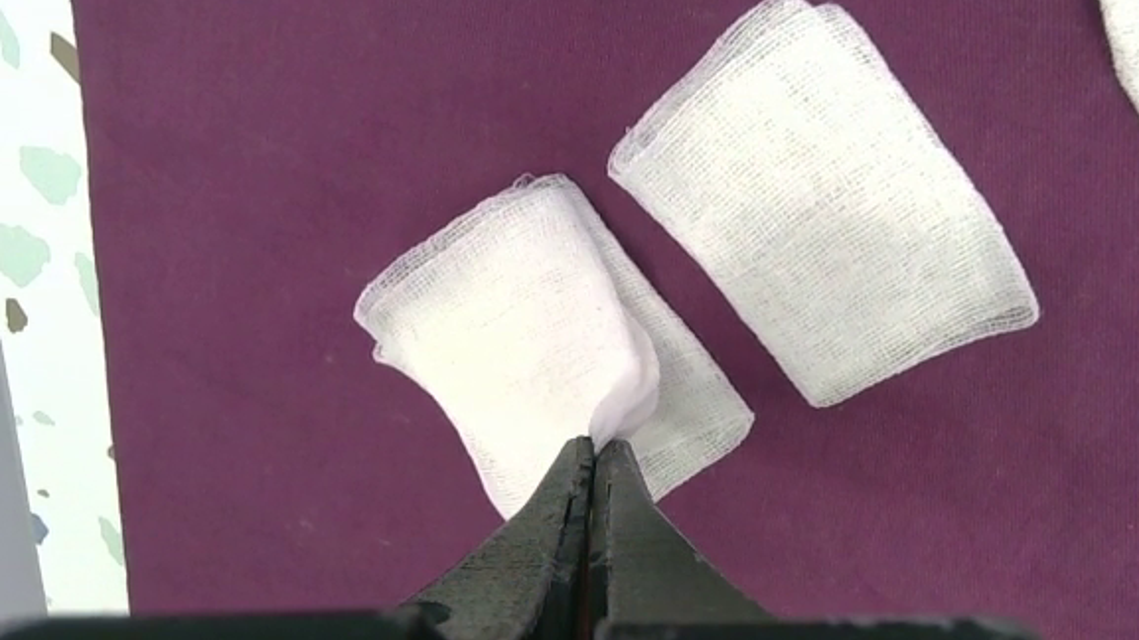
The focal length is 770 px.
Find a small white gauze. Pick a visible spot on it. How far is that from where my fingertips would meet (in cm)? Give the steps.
Where the fingertips would meet: pixel (601, 449), depth ≈ 14.8 cm
Small white gauze: pixel (786, 159), depth ≈ 13.9 cm
Ahead = object depth - fingertip depth = 13.9 - 14.8 = -0.9 cm
Right of the fingertips ≈ 3.4 cm
Down from the fingertips ≈ -5.4 cm
Distance = √(ahead² + right² + down²) = √((-0.9)² + 3.4² + (-5.4)²) = 6.4 cm
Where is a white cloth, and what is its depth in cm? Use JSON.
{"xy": [520, 315], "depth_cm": 15.9}
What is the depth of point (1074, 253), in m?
0.131
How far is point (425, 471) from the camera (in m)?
0.196
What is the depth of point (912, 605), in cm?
16.4
